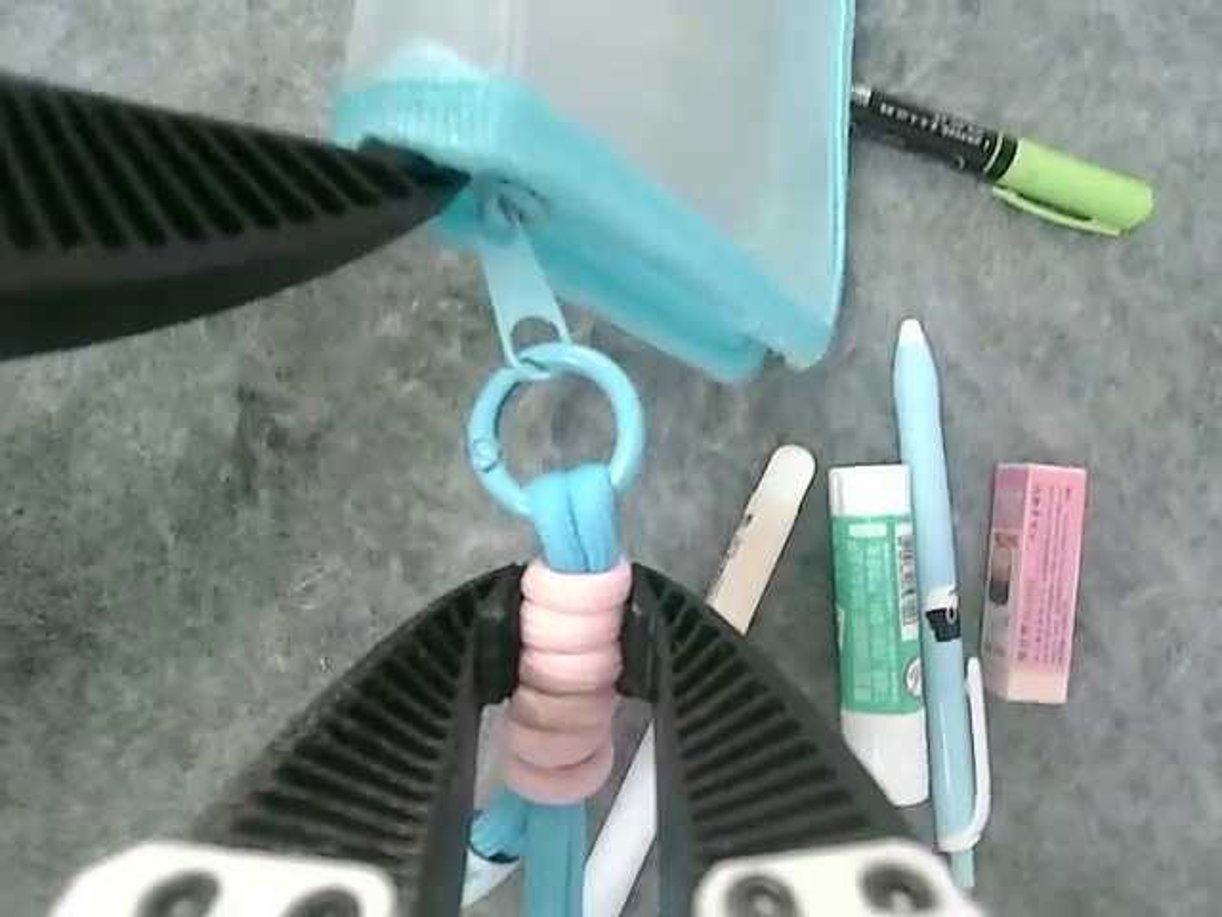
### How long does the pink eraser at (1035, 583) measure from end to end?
6.1 cm

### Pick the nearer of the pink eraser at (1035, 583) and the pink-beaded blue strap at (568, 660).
the pink-beaded blue strap

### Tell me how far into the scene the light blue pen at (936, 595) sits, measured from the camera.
21.9 cm

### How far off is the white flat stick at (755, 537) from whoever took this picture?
21.9 cm

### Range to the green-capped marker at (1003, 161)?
23.1 cm

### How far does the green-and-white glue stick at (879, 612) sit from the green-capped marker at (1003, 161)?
12.5 cm

